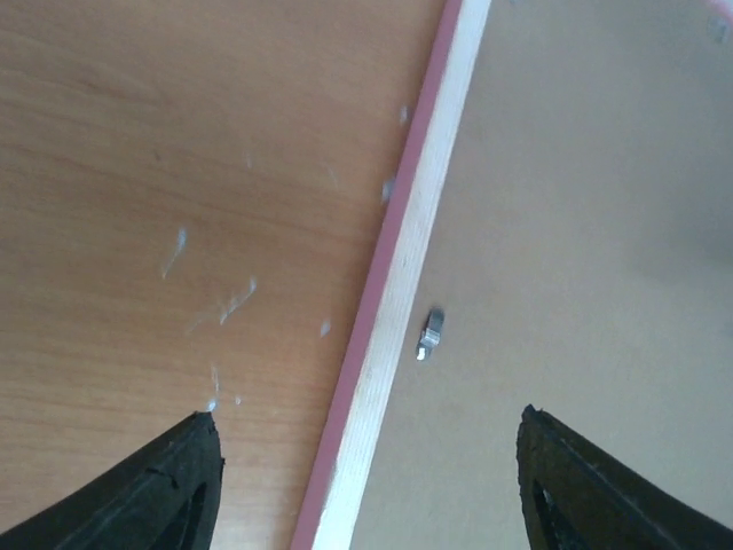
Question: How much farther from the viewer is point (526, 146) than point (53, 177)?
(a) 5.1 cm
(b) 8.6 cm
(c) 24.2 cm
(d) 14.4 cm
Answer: b

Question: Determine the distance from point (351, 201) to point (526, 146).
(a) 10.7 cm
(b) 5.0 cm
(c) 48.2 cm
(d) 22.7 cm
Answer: a

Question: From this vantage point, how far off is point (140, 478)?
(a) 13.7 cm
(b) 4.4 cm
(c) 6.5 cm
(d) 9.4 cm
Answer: c

